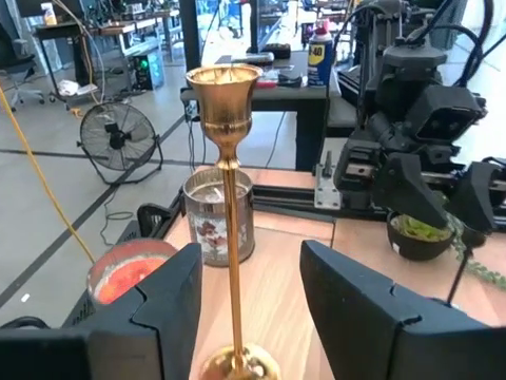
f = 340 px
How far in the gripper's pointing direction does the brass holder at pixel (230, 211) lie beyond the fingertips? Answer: Approximately 0.075 meters.
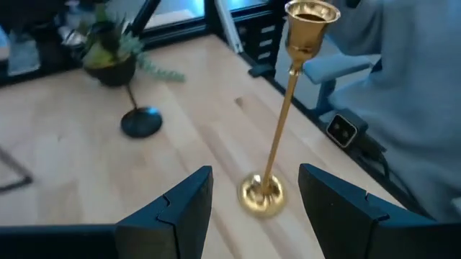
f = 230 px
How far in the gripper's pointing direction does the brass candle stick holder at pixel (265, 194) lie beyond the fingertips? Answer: Approximately 0.165 meters.
